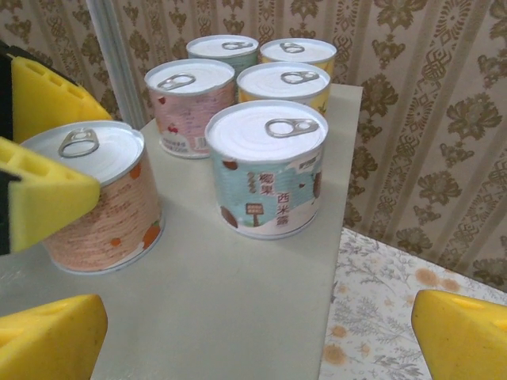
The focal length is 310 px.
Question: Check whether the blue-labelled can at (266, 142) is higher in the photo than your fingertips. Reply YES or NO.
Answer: YES.

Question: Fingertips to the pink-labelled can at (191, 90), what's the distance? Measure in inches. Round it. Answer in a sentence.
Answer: The distance separating the pink-labelled can at (191, 90) from the fingertips is 8 inches.

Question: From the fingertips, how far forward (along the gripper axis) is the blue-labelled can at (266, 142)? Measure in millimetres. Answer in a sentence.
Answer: The approach-axis offset between the TCP and the blue-labelled can at (266, 142) is 106 millimetres.

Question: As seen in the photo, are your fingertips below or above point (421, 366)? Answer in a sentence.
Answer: In the photo, the fingertips are above point (421, 366).

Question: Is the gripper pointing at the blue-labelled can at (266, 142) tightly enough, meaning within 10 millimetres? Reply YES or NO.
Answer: NO

